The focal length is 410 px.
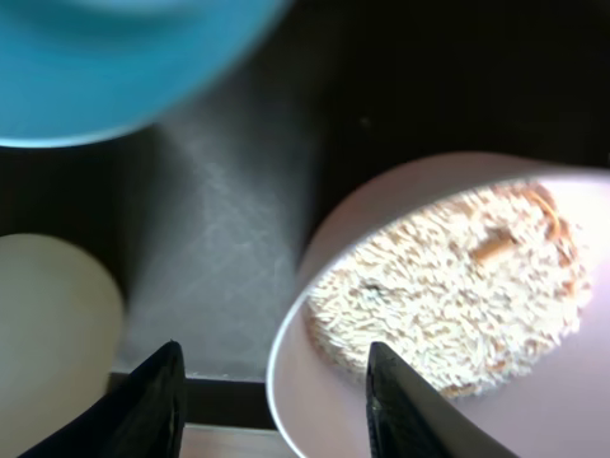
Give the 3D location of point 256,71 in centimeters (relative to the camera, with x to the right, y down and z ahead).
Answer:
(-1.4, -4.4, 11.4)

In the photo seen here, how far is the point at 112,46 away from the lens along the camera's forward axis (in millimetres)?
103

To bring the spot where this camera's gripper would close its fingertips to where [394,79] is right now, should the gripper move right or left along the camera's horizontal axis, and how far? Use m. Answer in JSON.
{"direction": "right", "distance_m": 0.033}

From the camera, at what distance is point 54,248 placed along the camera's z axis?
131 mm

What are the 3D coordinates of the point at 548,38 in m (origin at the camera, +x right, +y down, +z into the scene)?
(0.065, -0.051, 0.116)

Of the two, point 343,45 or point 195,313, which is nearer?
point 343,45

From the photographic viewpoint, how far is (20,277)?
11.3 centimetres

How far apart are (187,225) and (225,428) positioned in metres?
0.102

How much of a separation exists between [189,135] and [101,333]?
70 mm

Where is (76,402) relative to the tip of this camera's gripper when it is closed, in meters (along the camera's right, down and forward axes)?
(-0.054, 0.013, 0.013)

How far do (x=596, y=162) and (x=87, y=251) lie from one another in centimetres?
16.7

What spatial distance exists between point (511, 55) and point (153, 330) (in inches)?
5.86

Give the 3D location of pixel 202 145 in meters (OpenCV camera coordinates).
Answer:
(-0.031, -0.025, 0.122)

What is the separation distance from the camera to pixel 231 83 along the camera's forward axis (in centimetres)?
11.5

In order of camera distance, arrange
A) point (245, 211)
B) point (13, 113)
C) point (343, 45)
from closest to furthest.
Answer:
point (13, 113) < point (343, 45) < point (245, 211)

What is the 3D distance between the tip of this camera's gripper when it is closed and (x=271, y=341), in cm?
6.7

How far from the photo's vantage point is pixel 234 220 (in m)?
0.135

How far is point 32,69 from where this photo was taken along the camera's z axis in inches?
3.48

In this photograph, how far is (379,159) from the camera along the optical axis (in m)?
0.129

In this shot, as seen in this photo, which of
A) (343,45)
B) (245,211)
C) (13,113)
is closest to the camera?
(13,113)

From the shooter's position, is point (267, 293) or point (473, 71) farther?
point (267, 293)

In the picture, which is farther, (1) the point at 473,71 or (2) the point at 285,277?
(2) the point at 285,277

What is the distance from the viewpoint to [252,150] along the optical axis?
0.408 ft

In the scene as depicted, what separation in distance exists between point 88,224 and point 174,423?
0.078 metres

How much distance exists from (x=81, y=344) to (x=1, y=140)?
69 millimetres

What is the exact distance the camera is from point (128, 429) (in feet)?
0.197

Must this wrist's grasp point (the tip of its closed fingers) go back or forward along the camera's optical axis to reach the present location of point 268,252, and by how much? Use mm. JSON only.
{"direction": "forward", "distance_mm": 47}
